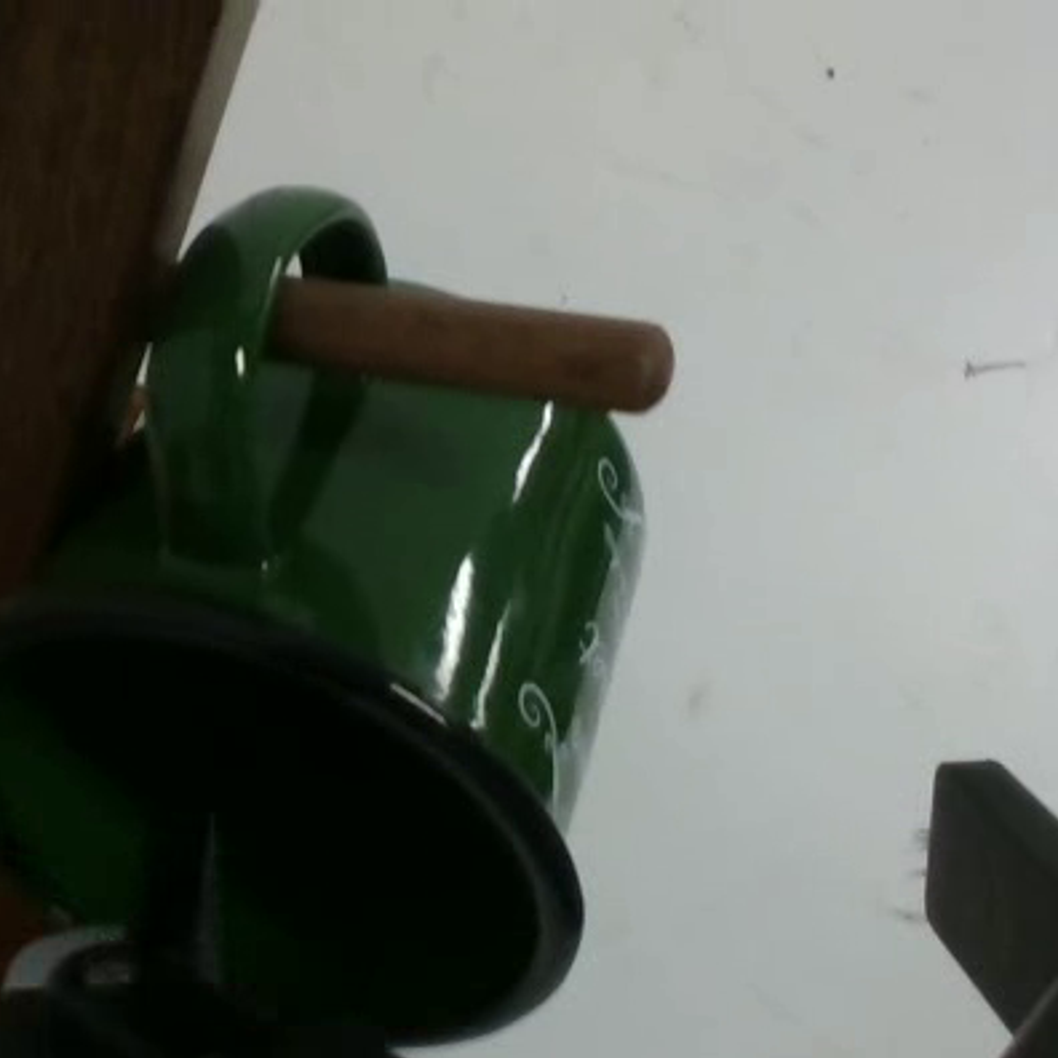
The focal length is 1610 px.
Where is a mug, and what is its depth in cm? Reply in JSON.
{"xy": [308, 655], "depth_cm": 17.3}
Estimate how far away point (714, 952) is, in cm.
33.3
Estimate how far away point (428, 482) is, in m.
0.195
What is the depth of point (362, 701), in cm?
17.4
